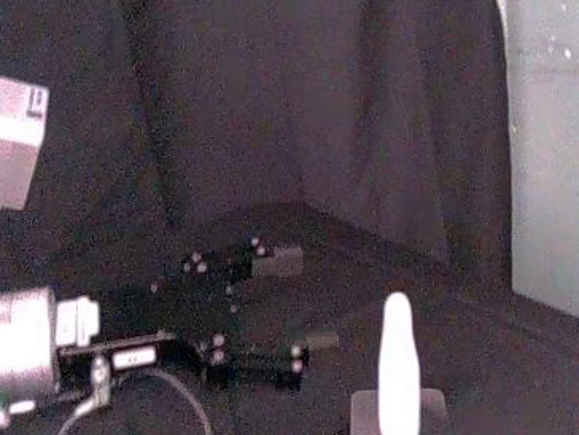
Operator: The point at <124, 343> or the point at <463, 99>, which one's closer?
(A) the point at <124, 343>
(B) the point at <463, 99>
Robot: A
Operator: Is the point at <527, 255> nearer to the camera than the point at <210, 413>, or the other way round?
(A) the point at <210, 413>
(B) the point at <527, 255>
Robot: A
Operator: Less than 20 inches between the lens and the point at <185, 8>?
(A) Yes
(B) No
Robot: B
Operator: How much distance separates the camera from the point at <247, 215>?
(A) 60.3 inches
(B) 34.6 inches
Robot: B
